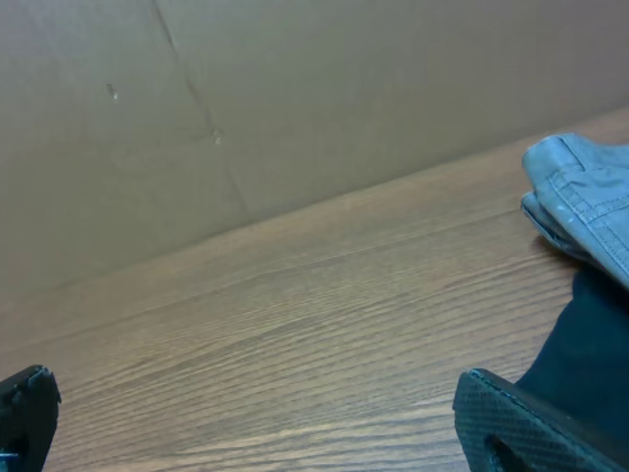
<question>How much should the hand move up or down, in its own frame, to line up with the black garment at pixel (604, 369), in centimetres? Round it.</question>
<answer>11 down</answer>
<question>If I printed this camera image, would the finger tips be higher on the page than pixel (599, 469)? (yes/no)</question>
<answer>Yes</answer>
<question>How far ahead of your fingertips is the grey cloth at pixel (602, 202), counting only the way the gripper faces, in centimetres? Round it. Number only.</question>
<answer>21</answer>
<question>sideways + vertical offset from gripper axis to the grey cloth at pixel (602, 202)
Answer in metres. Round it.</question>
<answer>0.24 right, then 0.03 down</answer>
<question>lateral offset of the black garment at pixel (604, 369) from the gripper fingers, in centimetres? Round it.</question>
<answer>21 right</answer>
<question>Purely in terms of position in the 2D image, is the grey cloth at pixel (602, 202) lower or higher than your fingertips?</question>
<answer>Higher</answer>
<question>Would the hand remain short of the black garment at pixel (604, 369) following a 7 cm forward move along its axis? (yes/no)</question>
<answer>Yes</answer>
